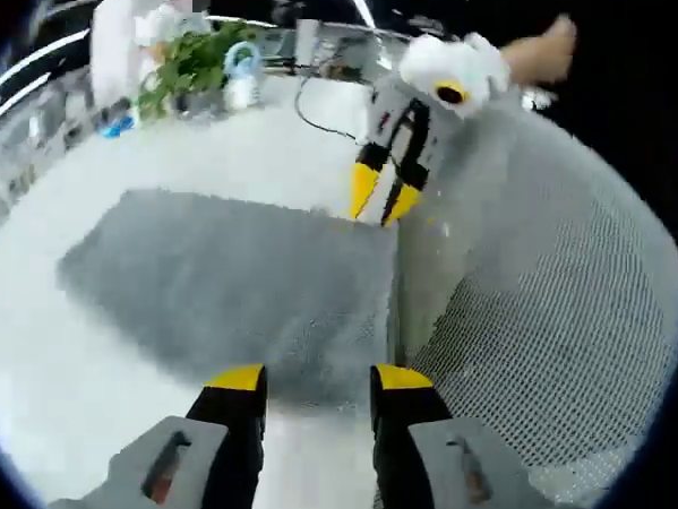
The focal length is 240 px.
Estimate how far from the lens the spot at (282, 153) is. Somewhere near 370 mm.
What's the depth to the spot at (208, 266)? 197 mm, roughly.
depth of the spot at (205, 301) That's 173 mm.
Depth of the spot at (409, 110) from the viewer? Looks like 181 mm.
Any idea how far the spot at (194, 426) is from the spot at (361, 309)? The distance is about 154 mm.
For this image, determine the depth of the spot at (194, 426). Estimated at 48 mm.
